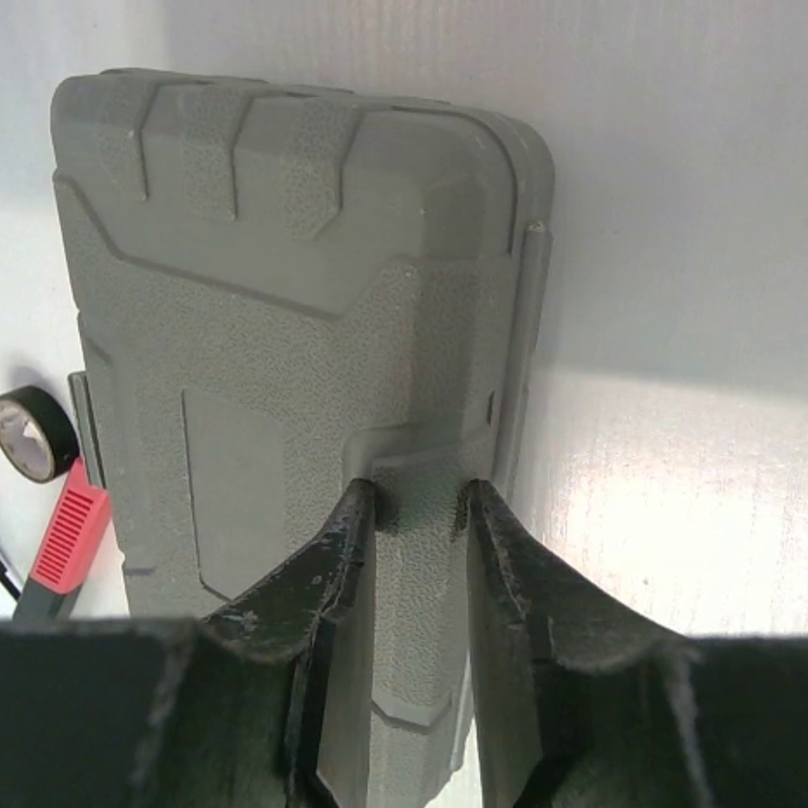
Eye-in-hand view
**Question:** Would turning the camera to the left make the black tape roll at (32,425) drift toward the edge of the frame?
[A] yes
[B] no
**Answer:** [B] no

**Question:** If the arm reached for the image centre instead of the black tape roll at (32,425), which way would it be off from the black tape roll at (32,425), right or left?
[A] left
[B] right
**Answer:** [B] right

